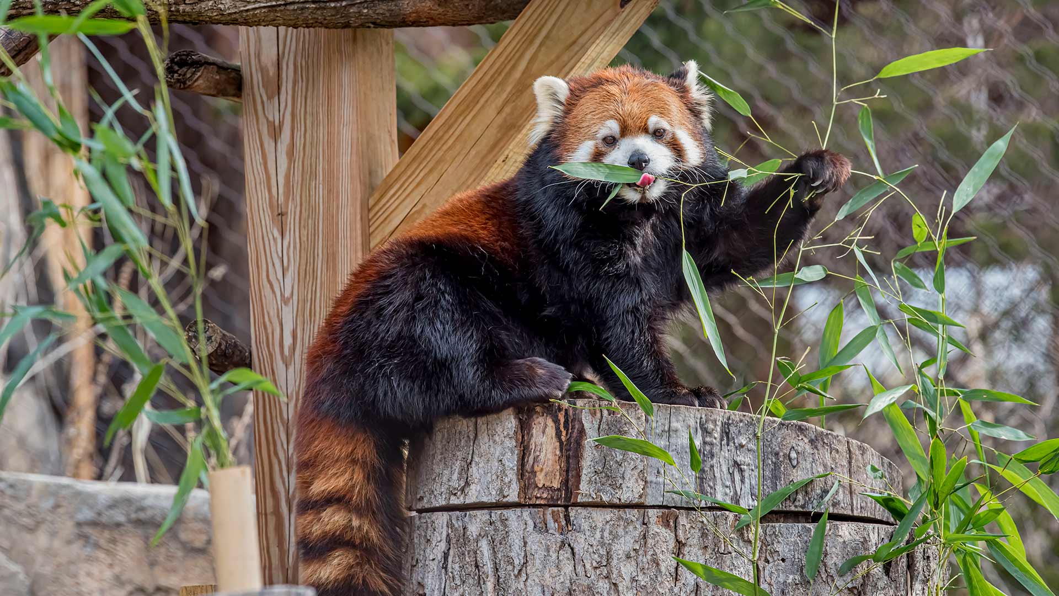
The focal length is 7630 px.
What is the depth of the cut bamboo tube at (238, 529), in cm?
557.2
